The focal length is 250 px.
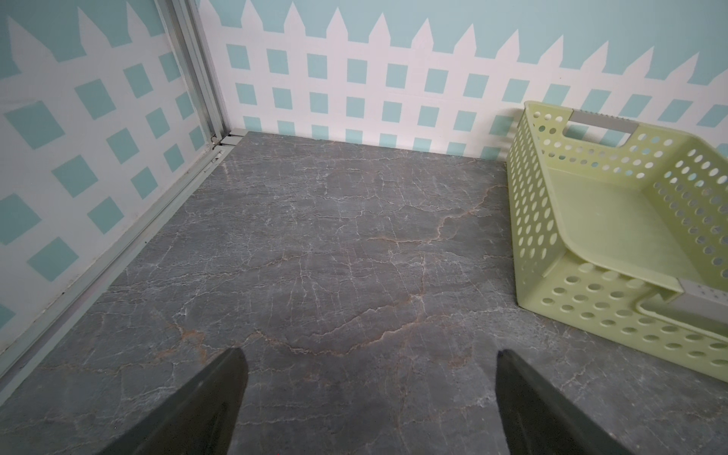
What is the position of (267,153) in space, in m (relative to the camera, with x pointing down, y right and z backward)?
(-0.091, -0.149, -0.372)

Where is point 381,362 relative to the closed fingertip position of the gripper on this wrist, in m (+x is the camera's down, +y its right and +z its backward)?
(0.048, 0.010, -0.095)

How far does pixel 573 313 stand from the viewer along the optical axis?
0.683 ft

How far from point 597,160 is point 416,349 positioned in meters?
0.391

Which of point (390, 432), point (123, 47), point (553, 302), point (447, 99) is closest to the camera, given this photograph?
point (390, 432)

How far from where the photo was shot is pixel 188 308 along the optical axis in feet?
0.675

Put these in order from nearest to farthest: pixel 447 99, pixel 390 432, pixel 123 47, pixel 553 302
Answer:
1. pixel 390 432
2. pixel 553 302
3. pixel 123 47
4. pixel 447 99

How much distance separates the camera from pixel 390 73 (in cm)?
38.3

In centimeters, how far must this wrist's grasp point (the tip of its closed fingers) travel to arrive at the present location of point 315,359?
11.1

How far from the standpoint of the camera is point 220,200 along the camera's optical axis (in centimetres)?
29.8

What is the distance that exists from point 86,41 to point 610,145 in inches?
27.61

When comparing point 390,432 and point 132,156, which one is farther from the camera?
point 132,156

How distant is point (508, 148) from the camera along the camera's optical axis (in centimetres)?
43.8

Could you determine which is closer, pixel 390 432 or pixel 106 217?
pixel 390 432

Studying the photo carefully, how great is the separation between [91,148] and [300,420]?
1.086 ft

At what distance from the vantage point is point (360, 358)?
190mm

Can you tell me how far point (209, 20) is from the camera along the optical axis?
0.358 metres

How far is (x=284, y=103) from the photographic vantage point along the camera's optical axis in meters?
0.423

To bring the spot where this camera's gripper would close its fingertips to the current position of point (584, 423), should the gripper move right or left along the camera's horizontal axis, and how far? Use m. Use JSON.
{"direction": "right", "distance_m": 0.054}

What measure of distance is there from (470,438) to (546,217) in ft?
0.531

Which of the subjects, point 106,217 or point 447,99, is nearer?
point 106,217

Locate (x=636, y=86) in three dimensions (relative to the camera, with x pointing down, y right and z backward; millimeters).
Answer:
(-180, 388, -368)

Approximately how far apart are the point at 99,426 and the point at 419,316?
218 mm

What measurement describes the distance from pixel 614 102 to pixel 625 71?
1.61 inches

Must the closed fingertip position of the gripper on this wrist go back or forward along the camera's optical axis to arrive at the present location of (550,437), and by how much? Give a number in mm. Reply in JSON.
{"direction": "back", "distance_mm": 27}

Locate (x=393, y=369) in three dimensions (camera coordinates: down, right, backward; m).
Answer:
(0.103, 0.018, -0.186)

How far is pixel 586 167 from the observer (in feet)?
1.260
